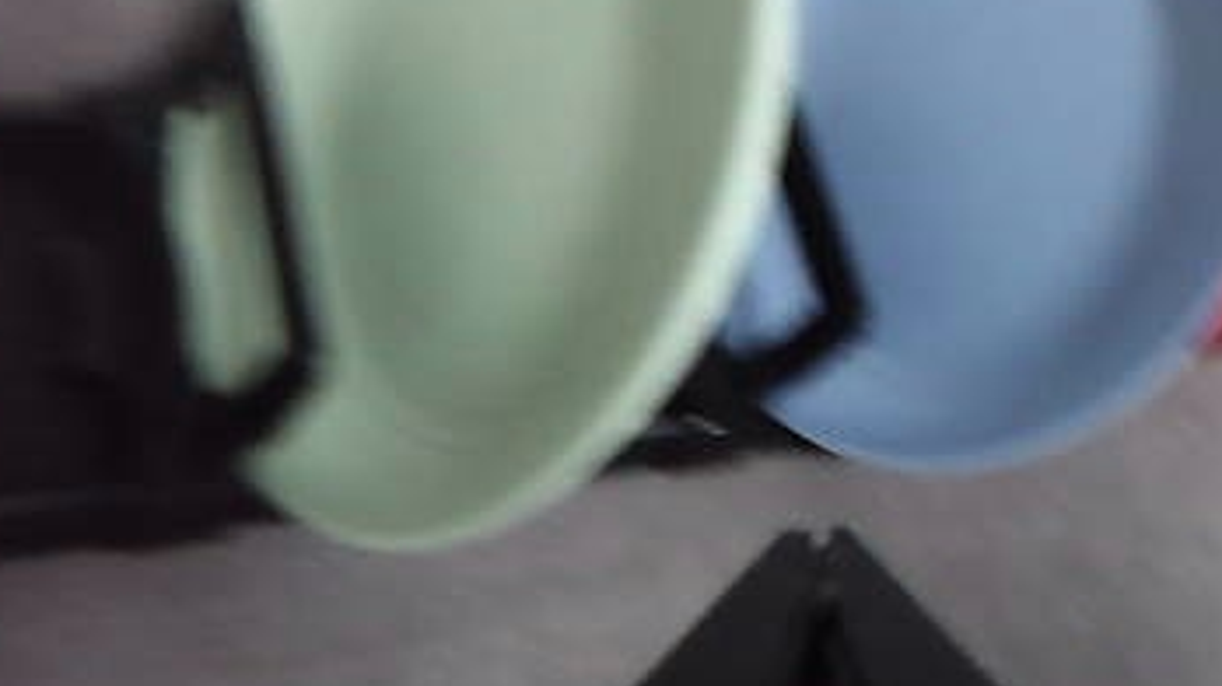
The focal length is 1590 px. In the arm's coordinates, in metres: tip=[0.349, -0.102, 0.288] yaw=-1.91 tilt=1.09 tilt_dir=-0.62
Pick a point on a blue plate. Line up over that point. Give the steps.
Blue plate: at (1034, 103)
Spot straight below the gripper: below the picture
Error right in the picture: about 0.153 m
Error up in the picture: about 0.261 m
Picture right, in the arm's axes = (cos(yaw), sin(yaw)) = (cos(-1.91), sin(-1.91)) = (-0.333, -0.943)
Picture up, in the arm's axes = (-sin(yaw), cos(yaw)) = (0.943, -0.333)
Move = error right * picture right + error up * picture up = 0.153 * (-0.333, -0.943) + 0.261 * (0.943, -0.333) = (0.195, -0.231) m
Target = tip + move = (0.349, -0.102) + (0.195, -0.231) = (0.544, -0.333) m
Distance to move = sqrt(0.195^2 + (-0.231)^2) = 0.302 m
Lined up before the move (within 0.02 m)? 0.302 >= 0.02, so no
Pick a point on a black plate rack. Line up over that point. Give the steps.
Black plate rack: at (57, 299)
Spot straight below the gripper: below the picture
Error right in the picture: about -0.073 m
Error up in the picture: about 0.177 m
Picture right, in the arm's axes = (cos(yaw), sin(yaw)) = (cos(-1.91), sin(-1.91)) = (-0.333, -0.943)
Picture up, in the arm's axes = (-sin(yaw), cos(yaw)) = (0.943, -0.333)
Move = error right * picture right + error up * picture up = -0.073 * (-0.333, -0.943) + 0.177 * (0.943, -0.333) = (0.191, 0.010) m
Target = tip + move = (0.349, -0.102) + (0.191, 0.010) = (0.540, -0.092) m
Distance to move = sqrt(0.191^2 + 0.010^2) = 0.191 m
Lined up before the move (within 0.02 m)? 0.191 >= 0.02, so no
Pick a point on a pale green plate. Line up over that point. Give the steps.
Pale green plate: at (512, 64)
Spot straight below the gripper: below the picture
Error right in the picture: about 0.004 m
Error up in the picture: about 0.205 m
Picture right, in the arm's axes = (cos(yaw), sin(yaw)) = (cos(-1.91), sin(-1.91)) = (-0.333, -0.943)
Picture up, in the arm's axes = (-sin(yaw), cos(yaw)) = (0.943, -0.333)
Move = error right * picture right + error up * picture up = 0.004 * (-0.333, -0.943) + 0.205 * (0.943, -0.333) = (0.192, -0.072) m
Target = tip + move = (0.349, -0.102) + (0.192, -0.072) = (0.541, -0.174) m
Distance to move = sqrt(0.192^2 + (-0.072)^2) = 0.205 m
Lined up before the move (within 0.02 m)? 0.205 >= 0.02, so no
